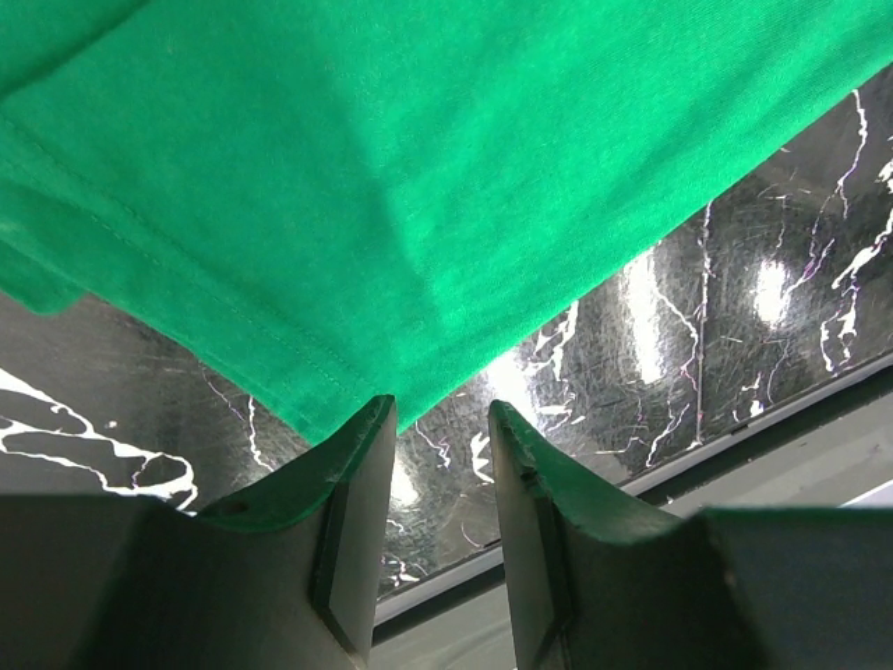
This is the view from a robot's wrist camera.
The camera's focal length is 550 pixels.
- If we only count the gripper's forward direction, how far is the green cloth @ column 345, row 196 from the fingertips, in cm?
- The green cloth @ column 345, row 196 is 3 centimeters ahead.
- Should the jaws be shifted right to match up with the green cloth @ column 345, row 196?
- No.
